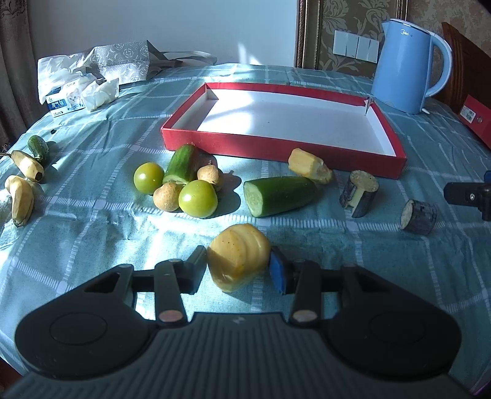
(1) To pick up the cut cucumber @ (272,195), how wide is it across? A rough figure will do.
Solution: 32 mm
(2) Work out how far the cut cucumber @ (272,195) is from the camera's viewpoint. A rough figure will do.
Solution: 196 mm
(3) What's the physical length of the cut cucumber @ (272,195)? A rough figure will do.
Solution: 69 mm
